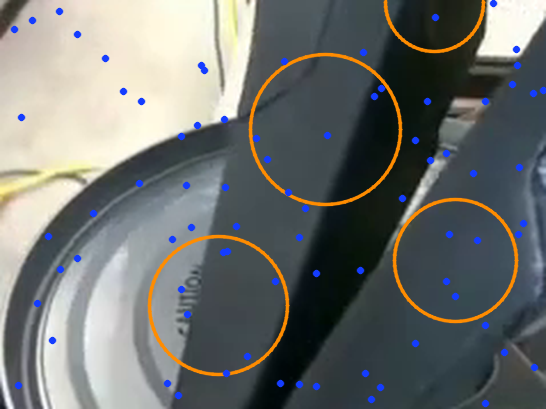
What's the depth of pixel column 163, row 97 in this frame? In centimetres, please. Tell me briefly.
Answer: Estimated at 193.9 cm.
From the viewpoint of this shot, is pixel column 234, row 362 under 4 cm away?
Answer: nope
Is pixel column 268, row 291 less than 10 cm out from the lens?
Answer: yep
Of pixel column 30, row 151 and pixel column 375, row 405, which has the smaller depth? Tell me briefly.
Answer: Pretty sure it's pixel column 375, row 405.
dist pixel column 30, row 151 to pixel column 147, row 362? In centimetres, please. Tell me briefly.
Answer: Around 181.4 cm.
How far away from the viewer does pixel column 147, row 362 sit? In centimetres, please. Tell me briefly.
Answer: Roughly 8.7 cm.
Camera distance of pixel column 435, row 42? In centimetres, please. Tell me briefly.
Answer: About 7.0 cm.
